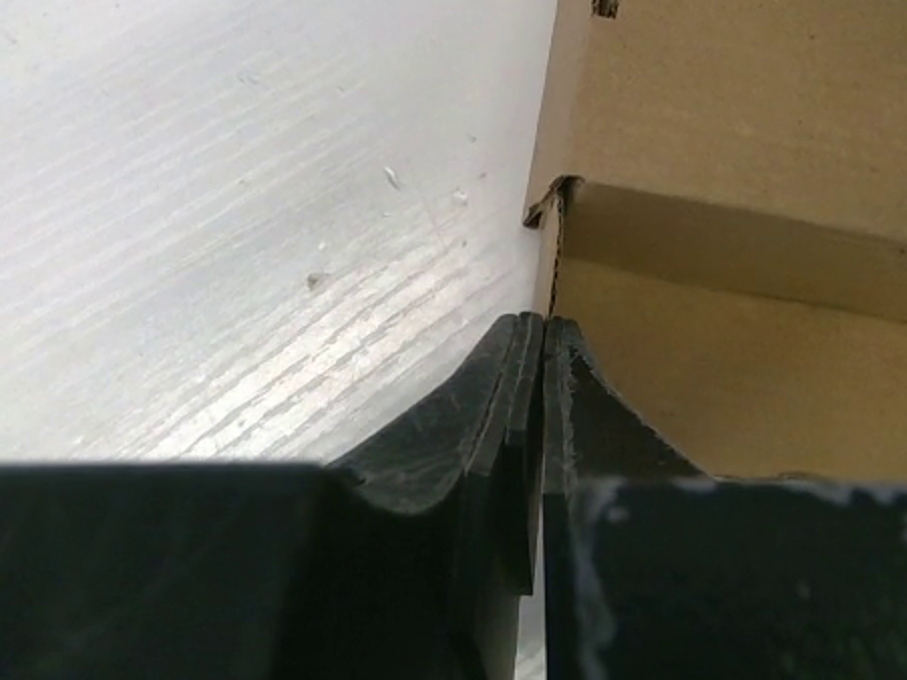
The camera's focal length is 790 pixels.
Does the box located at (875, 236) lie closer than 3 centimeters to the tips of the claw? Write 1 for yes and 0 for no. 0
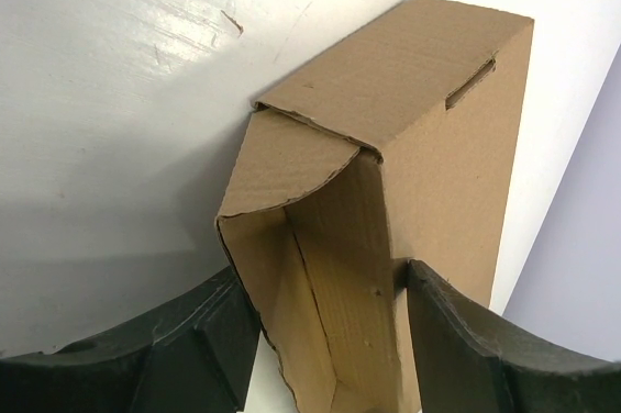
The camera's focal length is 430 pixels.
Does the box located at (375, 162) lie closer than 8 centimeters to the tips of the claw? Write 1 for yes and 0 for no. 1
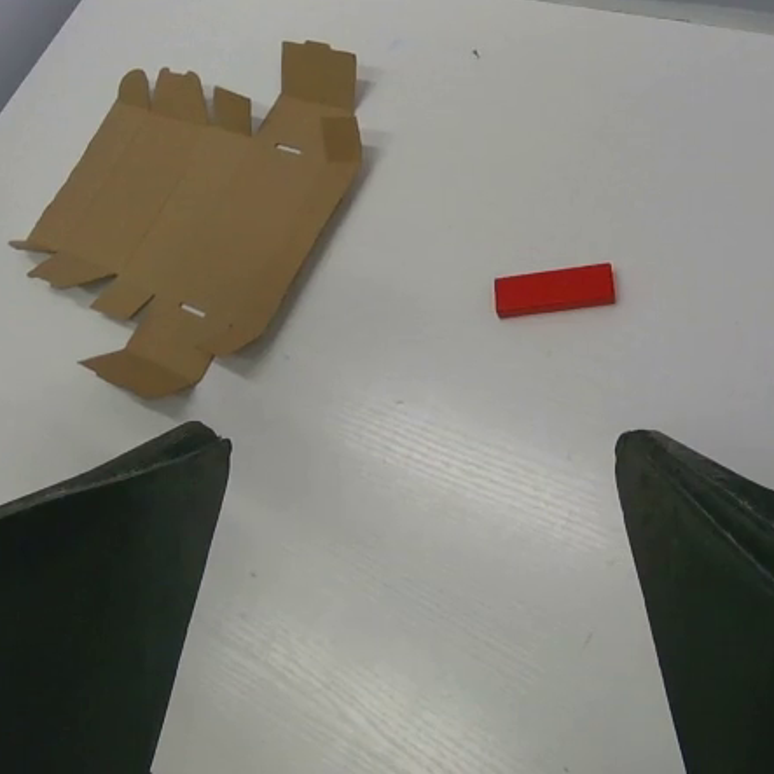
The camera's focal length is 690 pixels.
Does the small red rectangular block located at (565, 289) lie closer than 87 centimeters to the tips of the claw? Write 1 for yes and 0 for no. 1
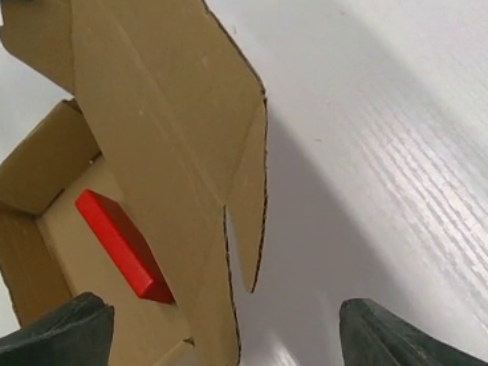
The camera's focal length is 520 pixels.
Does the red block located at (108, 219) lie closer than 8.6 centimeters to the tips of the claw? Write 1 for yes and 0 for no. 0
